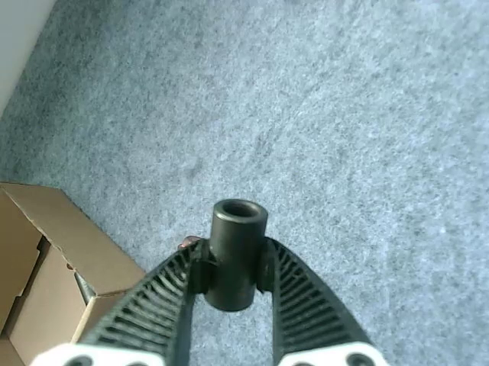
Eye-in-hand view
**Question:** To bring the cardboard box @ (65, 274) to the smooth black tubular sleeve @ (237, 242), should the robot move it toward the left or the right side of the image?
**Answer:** right

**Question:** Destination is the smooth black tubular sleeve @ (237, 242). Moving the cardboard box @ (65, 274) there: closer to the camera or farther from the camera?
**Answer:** closer

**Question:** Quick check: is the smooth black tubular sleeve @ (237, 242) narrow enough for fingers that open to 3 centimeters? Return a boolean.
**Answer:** true

